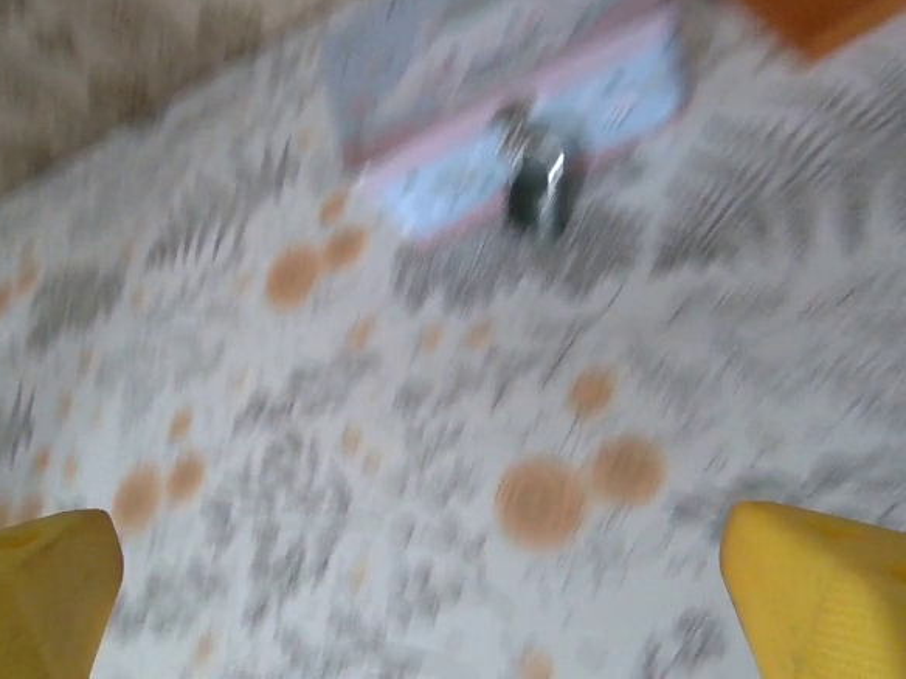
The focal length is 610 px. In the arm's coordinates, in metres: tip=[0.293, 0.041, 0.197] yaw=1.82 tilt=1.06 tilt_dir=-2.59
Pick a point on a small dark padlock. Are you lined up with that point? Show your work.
Small dark padlock: pixel (545, 160)
Going straight down, the gripper lands at: (640, 612)
Gap right in the image ≈ 0.001 m
Gap up in the image ≈ 0.203 m
Image right, in the arm's axes = (cos(yaw), sin(yaw)) = (cos(1.82), sin(1.82)) = (-0.247, 0.969)
Image up, in the arm's axes = (-sin(yaw), cos(yaw)) = (-0.969, -0.247)
Move = gap right × image right + gap up × image up = 0.001 × (-0.247, 0.969) + 0.203 × (-0.969, -0.247) = (-0.197, -0.049) m
New position = tip + move = (0.293, 0.041) + (-0.197, -0.049) = (0.096, -0.008) m
Length of the move = √((-0.197)² + (-0.049)²) = 0.203 m
Lined up (within 0.02 m)? 0.203 ≥ 0.02, so no
